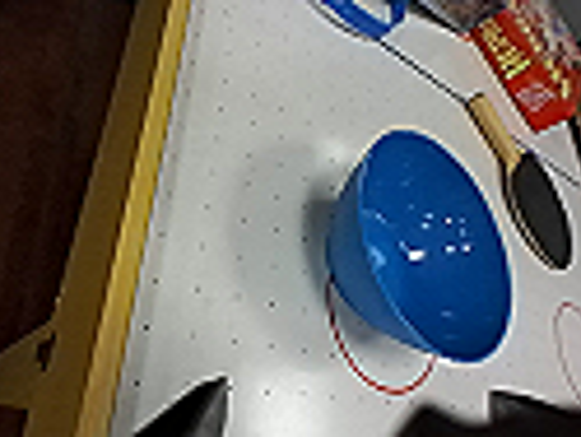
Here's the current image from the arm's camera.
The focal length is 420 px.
<question>How far back from the lens is the surface at 439,76? Reply in plain English.</question>
<answer>About 0.509 meters from the camera.</answer>
<question>Tell me the distance from the viewpoint to the surface at 244,81. Reply in plain English.</question>
<answer>The camera is 0.310 meters from the surface at 244,81.</answer>
<question>Tell me the distance from the camera to the surface at 16,20. Reply in plain English.</question>
<answer>Around 1.045 meters.</answer>
<question>What distance separates the surface at 118,271 from the camera? Reply in plain English.</question>
<answer>Around 0.197 meters.</answer>
<question>between the surface at 369,141 and the surface at 508,295 which is further from camera
Reply in plain English.</question>
<answer>The surface at 369,141 is the more distant one.</answer>
<question>The surface at 146,267 — depth? Reply in plain English.</question>
<answer>Estimated at 0.222 meters.</answer>
<question>Calculate the distance from the surface at 439,76 to the surface at 146,267. Reply in plain English.</question>
<answer>That's roughly 0.431 meters.</answer>
